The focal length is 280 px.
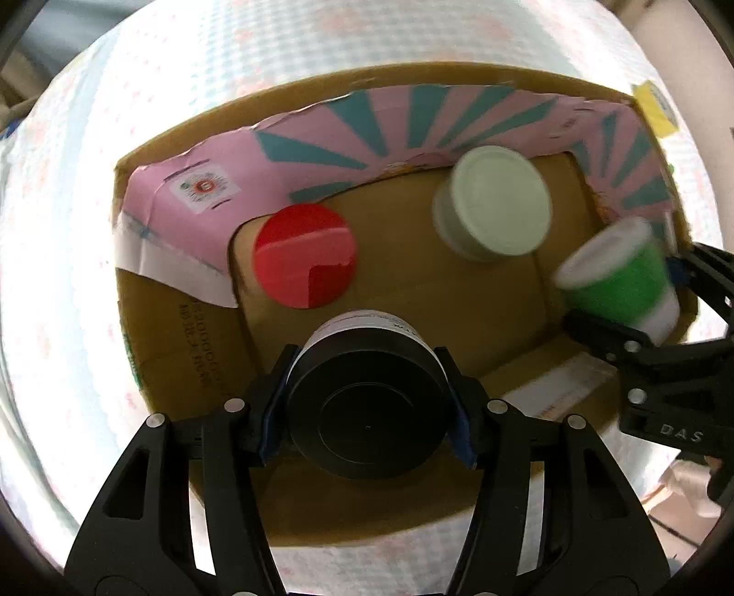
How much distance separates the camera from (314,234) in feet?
0.472

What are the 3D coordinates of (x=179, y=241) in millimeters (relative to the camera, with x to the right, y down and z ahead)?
(-93, -22, 117)

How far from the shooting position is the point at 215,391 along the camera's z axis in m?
0.117

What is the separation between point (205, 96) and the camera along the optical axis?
0.591ft

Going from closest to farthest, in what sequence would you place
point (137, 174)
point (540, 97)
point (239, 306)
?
point (137, 174) → point (540, 97) → point (239, 306)

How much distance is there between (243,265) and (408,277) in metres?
0.105

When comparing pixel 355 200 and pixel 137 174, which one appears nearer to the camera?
pixel 137 174

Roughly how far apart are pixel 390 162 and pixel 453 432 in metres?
0.144

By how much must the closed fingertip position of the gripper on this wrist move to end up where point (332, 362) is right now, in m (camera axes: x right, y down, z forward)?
(-0.010, -0.013, -0.051)

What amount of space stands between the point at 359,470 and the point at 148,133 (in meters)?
0.304

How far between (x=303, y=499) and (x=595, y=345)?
165 mm

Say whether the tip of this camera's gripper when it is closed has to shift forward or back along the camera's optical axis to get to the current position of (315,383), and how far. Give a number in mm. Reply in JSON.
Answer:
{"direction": "back", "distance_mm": 50}

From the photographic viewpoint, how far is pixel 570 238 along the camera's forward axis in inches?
7.33

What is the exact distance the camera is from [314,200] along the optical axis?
0.570 ft

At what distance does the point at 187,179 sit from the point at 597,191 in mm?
299

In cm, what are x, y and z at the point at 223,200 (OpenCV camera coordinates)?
(-7.7, -4.6, 13.3)

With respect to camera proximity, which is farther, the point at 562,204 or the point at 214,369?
the point at 562,204

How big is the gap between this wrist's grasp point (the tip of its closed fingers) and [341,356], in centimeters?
5.3

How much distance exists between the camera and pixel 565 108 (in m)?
0.116

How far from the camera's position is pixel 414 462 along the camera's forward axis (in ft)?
0.267

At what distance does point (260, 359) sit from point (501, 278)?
0.559 feet

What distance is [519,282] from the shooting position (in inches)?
7.15

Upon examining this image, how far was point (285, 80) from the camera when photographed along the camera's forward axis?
184 millimetres

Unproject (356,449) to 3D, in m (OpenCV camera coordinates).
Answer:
(-0.003, 0.053, 0.081)

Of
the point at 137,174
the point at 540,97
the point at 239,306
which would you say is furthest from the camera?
the point at 239,306

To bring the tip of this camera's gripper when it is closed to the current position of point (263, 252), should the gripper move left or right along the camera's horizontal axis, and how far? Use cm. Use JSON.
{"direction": "left", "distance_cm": 5.4}

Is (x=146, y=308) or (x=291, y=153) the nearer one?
(x=146, y=308)
